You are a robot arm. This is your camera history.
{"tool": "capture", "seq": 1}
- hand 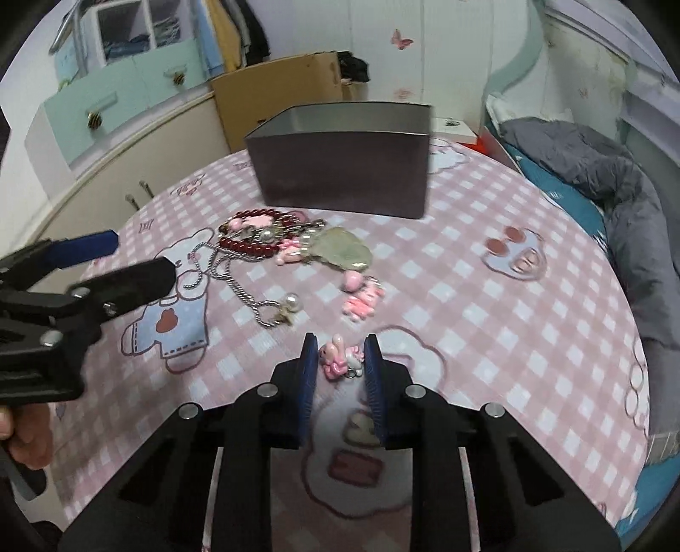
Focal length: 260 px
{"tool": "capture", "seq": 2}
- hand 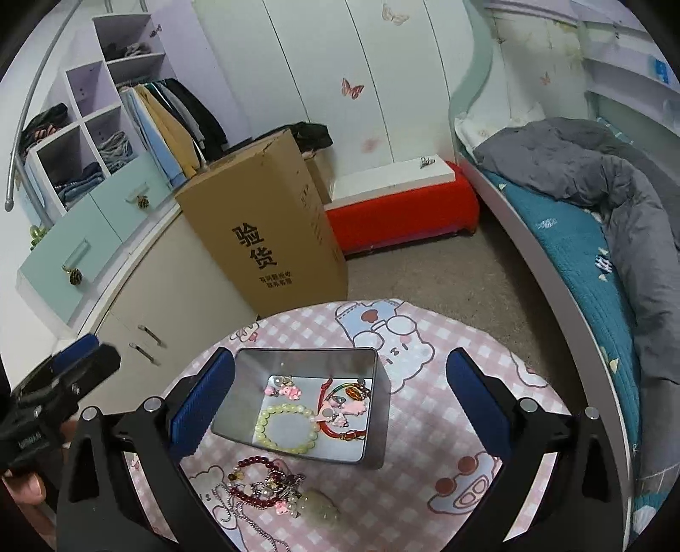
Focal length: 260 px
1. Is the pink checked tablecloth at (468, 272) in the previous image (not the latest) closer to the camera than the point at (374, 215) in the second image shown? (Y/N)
Y
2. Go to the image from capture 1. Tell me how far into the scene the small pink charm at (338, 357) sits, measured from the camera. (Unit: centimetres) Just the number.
12.6
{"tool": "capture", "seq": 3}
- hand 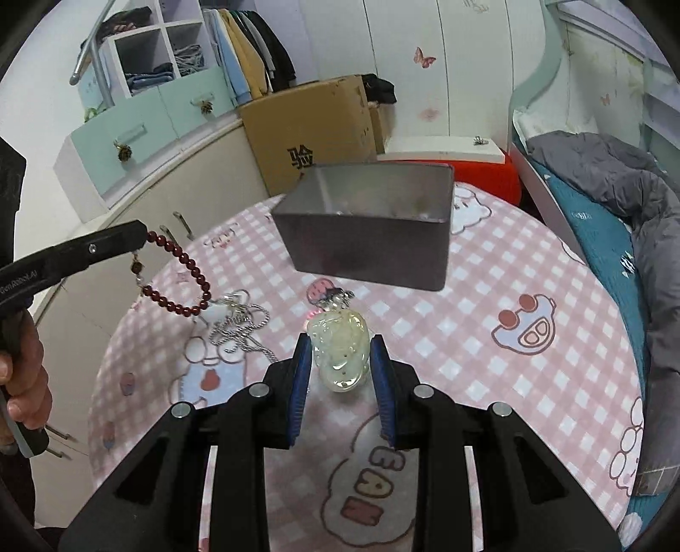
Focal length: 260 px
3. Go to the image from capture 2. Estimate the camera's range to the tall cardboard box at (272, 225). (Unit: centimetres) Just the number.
91.6
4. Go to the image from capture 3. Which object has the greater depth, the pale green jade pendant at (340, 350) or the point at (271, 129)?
point at (271, 129)
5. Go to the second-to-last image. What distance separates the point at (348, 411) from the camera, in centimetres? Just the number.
22.7
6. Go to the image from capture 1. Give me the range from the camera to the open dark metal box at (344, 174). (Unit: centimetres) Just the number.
17.8
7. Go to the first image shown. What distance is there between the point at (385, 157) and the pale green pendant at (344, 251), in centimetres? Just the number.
6.8
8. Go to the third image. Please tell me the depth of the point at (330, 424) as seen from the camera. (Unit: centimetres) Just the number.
14.7
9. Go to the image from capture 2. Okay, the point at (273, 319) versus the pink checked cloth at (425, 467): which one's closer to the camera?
pink checked cloth at (425, 467)
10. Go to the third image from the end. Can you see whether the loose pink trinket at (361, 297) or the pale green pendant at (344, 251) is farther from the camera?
pale green pendant
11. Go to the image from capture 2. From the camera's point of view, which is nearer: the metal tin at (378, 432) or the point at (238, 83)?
metal tin at (378, 432)
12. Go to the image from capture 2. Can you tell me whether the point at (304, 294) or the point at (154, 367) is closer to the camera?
point at (154, 367)
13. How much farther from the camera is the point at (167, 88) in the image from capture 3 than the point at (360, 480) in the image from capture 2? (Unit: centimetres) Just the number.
42.0
